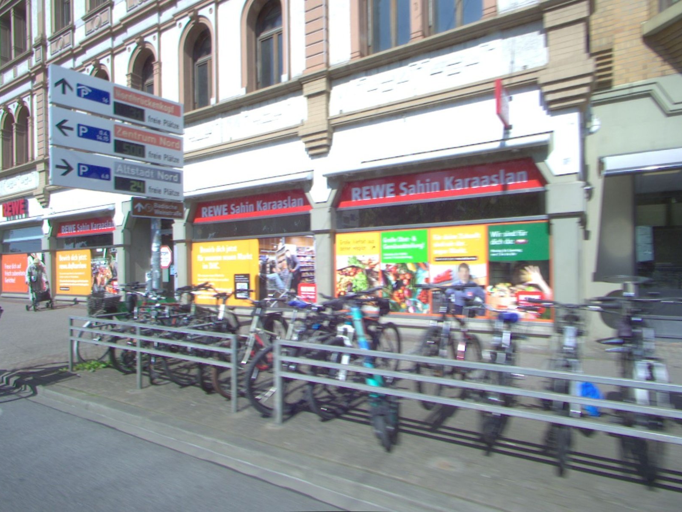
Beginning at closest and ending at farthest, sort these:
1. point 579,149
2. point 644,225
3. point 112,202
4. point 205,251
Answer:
point 579,149, point 644,225, point 205,251, point 112,202

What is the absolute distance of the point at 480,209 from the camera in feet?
41.8

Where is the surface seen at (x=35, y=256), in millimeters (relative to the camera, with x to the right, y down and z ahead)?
(-12216, 33, 16596)

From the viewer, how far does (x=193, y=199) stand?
11235 mm

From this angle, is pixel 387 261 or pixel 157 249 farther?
pixel 157 249

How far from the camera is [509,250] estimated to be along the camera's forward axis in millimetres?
7241

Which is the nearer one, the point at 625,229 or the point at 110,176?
the point at 110,176

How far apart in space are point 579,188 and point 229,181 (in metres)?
7.60

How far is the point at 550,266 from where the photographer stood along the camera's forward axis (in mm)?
6904

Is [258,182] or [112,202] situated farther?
[112,202]

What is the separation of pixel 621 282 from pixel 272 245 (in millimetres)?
7164

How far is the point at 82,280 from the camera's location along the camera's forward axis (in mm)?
14598

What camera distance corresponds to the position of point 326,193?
8974 mm

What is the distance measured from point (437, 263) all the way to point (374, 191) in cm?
193

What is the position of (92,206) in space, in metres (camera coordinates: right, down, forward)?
(-8.26, -1.59, 13.84)

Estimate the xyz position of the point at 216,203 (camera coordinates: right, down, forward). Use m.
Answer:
(-3.30, -1.33, 11.04)

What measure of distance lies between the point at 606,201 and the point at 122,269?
1287 cm

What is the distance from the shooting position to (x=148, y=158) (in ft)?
23.8

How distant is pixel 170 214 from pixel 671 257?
10.9 m

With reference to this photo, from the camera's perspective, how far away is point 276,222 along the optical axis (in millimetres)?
12764

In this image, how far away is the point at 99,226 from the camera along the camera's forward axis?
13974 millimetres

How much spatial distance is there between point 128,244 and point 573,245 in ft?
39.8

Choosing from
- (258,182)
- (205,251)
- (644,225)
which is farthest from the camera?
(205,251)
